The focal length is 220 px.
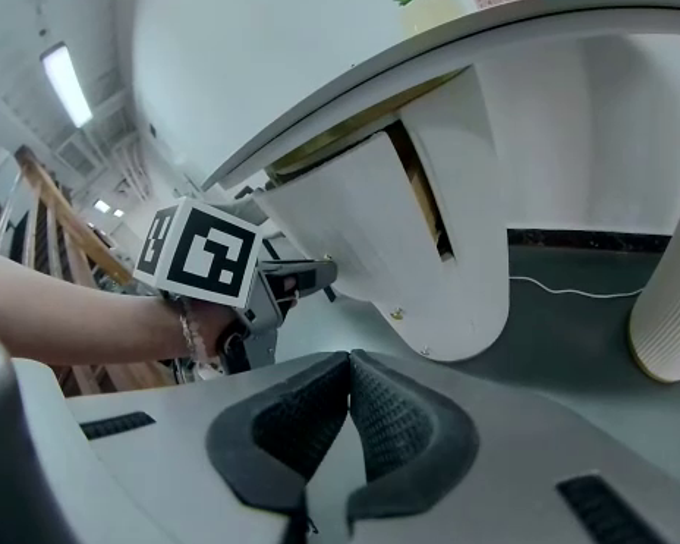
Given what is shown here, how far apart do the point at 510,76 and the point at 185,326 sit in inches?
30.51

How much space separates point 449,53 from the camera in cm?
7.7

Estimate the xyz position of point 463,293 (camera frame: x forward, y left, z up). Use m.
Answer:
(0.388, -0.232, -0.047)

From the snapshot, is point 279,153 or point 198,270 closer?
point 198,270

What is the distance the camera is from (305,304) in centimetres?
130.4

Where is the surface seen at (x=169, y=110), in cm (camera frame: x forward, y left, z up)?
(142.1, 161.1, 141.8)

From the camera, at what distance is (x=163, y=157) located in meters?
2.571

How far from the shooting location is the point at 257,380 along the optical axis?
0.262 ft

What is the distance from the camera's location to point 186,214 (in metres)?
0.122

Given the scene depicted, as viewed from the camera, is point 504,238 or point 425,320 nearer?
point 504,238

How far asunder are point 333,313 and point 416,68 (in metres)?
1.093

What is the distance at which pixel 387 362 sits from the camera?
9.7 centimetres

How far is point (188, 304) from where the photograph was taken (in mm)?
154

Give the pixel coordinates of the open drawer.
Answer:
[358,236]

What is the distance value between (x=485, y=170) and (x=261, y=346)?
13.95 inches

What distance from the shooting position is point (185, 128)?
1.517m

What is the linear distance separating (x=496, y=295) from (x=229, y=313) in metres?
0.527

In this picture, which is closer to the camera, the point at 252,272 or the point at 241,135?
the point at 252,272
